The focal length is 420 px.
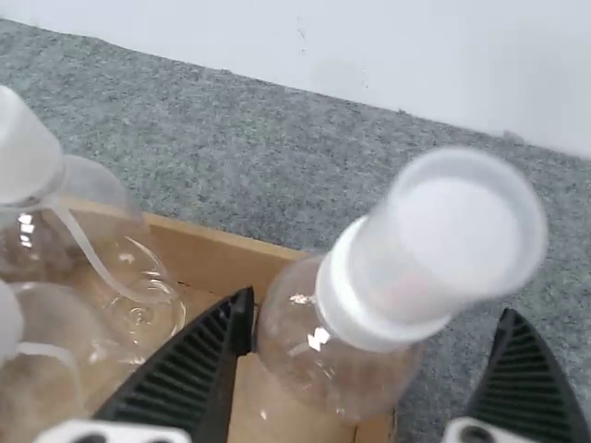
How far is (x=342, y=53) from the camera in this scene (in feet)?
0.890

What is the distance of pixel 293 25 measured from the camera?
0.870 ft

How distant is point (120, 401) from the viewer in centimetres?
8.1

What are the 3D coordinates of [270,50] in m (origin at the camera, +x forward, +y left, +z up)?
(0.285, 0.024, 0.118)

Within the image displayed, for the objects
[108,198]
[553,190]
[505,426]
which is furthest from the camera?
[553,190]

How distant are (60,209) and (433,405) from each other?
6.26 inches

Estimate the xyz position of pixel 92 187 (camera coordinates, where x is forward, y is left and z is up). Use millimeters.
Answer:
(122, 62, 10)

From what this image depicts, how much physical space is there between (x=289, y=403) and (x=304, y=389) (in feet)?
0.261

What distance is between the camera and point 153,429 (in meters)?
0.077

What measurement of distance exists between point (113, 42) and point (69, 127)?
0.297 ft

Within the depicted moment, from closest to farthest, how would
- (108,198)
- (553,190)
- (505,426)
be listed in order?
1. (505,426)
2. (108,198)
3. (553,190)

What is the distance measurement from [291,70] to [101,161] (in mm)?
139

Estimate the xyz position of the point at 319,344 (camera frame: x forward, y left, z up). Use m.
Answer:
(0.099, -0.003, -0.029)

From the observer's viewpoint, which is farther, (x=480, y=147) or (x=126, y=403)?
(x=480, y=147)

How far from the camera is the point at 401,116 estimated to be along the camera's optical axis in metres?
0.280

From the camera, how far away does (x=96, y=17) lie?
0.306m

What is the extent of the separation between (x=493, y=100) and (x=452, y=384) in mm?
177

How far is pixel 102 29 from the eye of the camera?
1.025 feet

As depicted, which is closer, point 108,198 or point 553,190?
point 108,198

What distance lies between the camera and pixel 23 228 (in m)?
0.111

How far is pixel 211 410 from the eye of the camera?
0.288 feet

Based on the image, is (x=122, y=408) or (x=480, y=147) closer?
(x=122, y=408)
